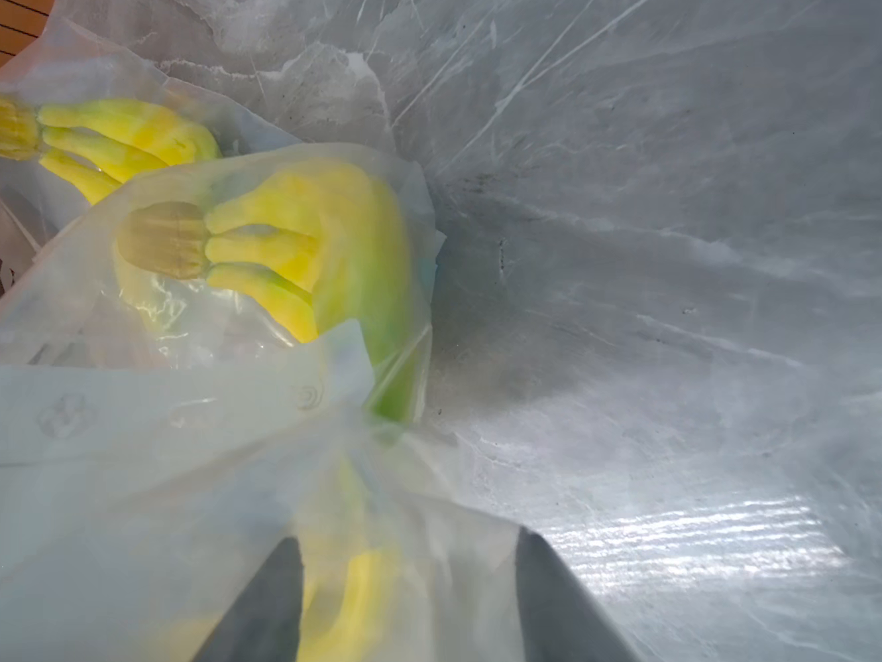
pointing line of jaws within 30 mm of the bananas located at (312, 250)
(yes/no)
No
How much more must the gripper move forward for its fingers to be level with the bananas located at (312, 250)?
3.9 in
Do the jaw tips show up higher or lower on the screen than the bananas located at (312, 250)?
Lower
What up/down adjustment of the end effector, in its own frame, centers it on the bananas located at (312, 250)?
Up by 1.2 in
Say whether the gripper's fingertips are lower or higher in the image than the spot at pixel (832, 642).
Higher
